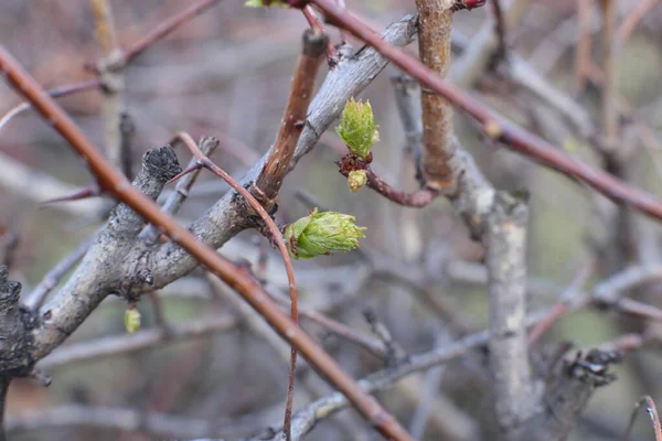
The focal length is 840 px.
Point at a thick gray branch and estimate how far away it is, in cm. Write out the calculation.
Location: (310, 135)
Edges: (149, 289), (414, 15)
Span in pixels = √((414 − 149)² + (289 − 15)²) = 381 px
Physical span ≈ 6.5 cm
Depth = focal length × physical span ÷ span in pixels = 840 × 6.5 ÷ 381 = 14.3 cm
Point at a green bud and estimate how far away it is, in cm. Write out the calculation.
Location: (322, 234)
Edges: (286, 240), (365, 228)
Span in pixels = √((365 − 286)² + (240 − 228)²) = 80 px
Physical span ≈ 1.3 cm
Depth = focal length × physical span ÷ span in pixels = 840 × 1.3 ÷ 80 = 13.7 cm
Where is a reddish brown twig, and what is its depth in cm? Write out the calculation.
Location: (292, 114)
Edges: (268, 197), (319, 34)
Span in pixels = √((319 − 268)² + (197 − 34)²) = 171 px
Physical span ≈ 2.6 cm
Depth = focal length × physical span ÷ span in pixels = 840 × 2.6 ÷ 171 = 12.8 cm
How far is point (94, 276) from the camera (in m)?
0.150
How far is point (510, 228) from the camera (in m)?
0.181
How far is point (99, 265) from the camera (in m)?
0.150
